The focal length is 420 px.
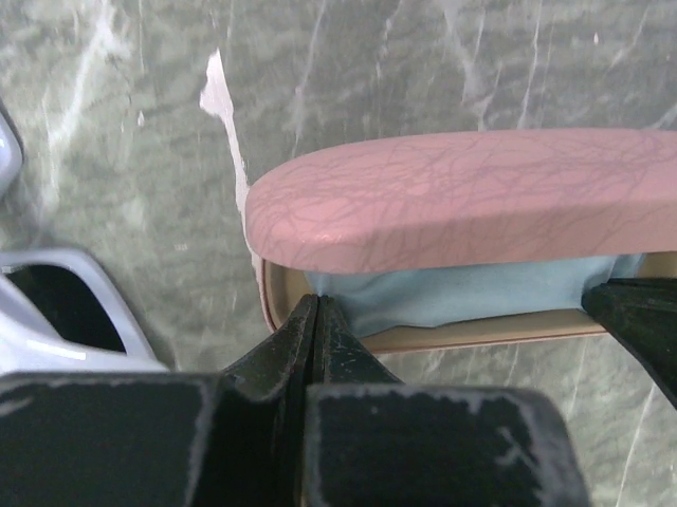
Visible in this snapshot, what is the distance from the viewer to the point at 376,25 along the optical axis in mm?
148

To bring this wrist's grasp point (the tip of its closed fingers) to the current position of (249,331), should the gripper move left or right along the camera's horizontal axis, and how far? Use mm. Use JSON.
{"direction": "left", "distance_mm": 34}

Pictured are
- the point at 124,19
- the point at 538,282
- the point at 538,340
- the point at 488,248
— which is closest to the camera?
the point at 488,248

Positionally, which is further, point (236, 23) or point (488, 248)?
point (236, 23)

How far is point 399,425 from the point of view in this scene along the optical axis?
32mm

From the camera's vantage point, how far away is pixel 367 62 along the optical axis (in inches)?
5.86

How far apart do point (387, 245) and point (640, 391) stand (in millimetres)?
182

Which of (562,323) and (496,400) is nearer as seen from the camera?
(496,400)

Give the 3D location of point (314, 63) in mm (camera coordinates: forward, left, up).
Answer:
(146, 8, 68)

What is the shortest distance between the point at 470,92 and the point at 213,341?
0.134 metres

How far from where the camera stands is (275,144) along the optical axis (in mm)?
147

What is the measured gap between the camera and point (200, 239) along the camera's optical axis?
0.146 metres

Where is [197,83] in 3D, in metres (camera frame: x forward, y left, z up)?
(0.140, 0.048, 0.058)

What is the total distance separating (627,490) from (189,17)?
274 mm

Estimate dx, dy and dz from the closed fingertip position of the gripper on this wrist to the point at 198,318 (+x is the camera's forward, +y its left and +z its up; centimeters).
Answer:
(0.0, 5.2, -0.4)

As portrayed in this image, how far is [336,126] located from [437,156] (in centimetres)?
7.1

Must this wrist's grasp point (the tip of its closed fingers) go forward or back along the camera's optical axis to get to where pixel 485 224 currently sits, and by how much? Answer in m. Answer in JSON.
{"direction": "back", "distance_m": 0.073}

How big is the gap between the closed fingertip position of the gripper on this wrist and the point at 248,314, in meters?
0.034

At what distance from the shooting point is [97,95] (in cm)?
13.5

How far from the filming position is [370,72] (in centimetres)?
14.9

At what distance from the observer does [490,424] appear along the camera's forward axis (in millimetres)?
32

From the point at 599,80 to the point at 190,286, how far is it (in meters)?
0.179

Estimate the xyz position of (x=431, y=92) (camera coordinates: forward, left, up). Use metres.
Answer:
(0.154, -0.035, 0.061)

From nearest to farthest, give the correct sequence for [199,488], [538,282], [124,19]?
[199,488] → [124,19] → [538,282]

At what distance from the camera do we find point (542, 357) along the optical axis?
17.8cm

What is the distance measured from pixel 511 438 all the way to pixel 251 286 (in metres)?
0.129

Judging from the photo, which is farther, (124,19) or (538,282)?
(538,282)
